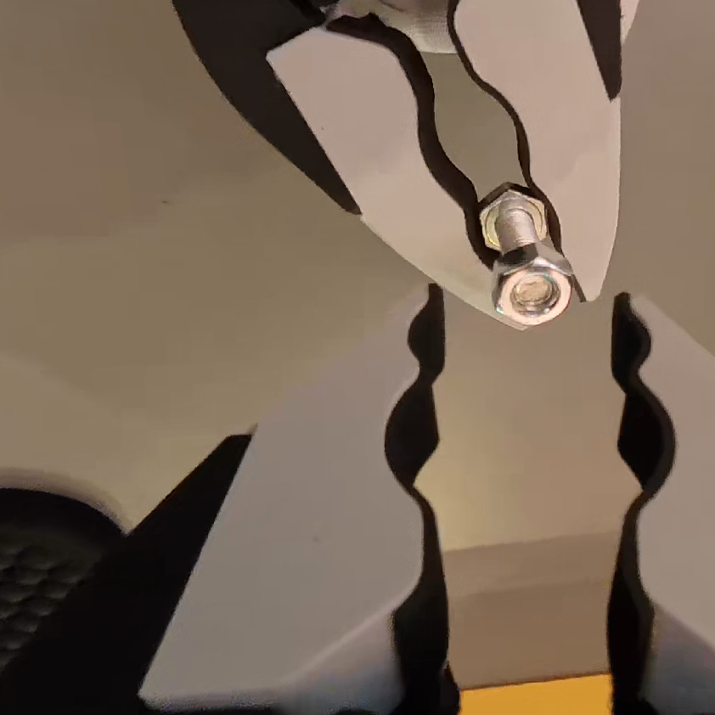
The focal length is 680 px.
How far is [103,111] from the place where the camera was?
29.6 cm

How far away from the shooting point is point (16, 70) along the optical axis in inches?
11.56

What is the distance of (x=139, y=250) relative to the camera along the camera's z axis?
32.2 cm

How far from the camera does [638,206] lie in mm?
277

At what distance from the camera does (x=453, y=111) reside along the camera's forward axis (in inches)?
10.73

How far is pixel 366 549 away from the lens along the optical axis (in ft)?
0.258

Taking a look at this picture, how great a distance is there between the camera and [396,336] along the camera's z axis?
4.61 inches

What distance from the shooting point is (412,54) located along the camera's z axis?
157 millimetres

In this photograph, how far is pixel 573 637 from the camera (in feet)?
1.337
